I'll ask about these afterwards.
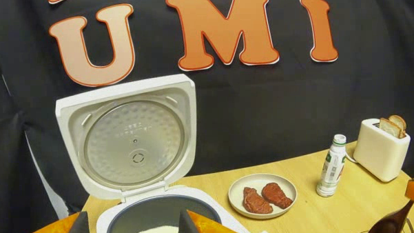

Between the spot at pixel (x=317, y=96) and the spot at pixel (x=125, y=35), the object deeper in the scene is the spot at pixel (x=317, y=96).
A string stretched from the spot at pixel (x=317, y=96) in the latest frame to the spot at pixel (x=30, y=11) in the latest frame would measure 119.7 centimeters.
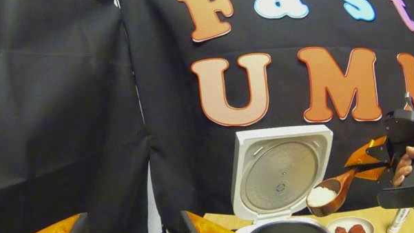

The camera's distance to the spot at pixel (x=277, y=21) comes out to 82.6 centimeters.
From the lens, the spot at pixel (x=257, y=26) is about 86.3 centimeters away.
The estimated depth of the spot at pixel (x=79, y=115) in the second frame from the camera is 60.1 centimeters.
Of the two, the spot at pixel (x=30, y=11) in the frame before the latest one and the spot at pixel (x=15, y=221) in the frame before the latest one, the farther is the spot at pixel (x=30, y=11) in the frame before the latest one.
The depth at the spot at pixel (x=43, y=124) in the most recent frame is 44.9 centimeters.
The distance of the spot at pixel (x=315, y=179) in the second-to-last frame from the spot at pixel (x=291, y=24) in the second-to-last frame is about 57.0 centimeters.
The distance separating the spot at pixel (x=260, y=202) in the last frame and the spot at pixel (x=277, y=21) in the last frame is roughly 77.1 centimeters.
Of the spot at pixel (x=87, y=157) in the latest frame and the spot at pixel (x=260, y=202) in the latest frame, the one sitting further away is the spot at pixel (x=87, y=157) in the latest frame.
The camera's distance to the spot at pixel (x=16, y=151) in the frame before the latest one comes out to 63.6 centimeters.
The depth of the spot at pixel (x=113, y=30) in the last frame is 92.4 centimeters.
